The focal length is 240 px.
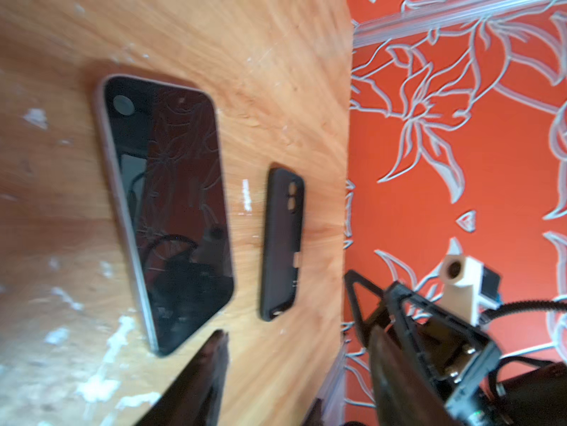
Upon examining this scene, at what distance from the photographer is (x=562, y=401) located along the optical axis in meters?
0.19

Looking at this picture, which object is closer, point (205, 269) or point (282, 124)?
point (205, 269)

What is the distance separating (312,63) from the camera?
343 millimetres

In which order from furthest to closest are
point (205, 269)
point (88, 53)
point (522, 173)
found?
point (522, 173)
point (205, 269)
point (88, 53)

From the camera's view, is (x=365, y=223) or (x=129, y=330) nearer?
(x=129, y=330)

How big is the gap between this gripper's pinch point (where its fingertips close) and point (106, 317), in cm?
9.6

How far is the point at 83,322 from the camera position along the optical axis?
115 mm

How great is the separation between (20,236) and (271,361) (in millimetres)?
246

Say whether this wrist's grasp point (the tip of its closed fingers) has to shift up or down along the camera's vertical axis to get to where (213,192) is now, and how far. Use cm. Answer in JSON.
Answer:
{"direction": "up", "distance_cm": 6.2}

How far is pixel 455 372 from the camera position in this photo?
0.19 metres

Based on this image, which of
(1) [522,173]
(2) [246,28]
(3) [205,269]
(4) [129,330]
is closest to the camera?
(4) [129,330]

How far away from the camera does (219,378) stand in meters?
0.09

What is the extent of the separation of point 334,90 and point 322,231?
0.813ft

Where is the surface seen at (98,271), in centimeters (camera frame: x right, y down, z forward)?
(-8.8, 2.6, 11.9)

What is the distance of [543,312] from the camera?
17.58 inches

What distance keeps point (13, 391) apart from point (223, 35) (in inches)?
8.58

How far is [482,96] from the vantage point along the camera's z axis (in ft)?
1.63

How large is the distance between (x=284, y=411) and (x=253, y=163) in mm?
291

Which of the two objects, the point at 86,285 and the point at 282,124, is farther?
the point at 282,124

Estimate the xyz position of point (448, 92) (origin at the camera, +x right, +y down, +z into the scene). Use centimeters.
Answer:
(38.0, -25.9, 52.6)

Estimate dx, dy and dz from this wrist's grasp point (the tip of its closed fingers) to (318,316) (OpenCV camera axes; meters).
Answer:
(0.056, 0.117, 0.312)

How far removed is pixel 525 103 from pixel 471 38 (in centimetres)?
17.8

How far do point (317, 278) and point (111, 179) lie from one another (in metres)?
0.34

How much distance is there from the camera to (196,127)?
0.504 ft

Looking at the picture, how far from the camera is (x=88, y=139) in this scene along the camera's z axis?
11.2 cm

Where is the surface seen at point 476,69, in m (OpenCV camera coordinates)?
(0.428, -0.296, 0.501)

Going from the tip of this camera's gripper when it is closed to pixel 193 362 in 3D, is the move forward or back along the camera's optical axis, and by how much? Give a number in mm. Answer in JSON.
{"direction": "back", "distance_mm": 18}
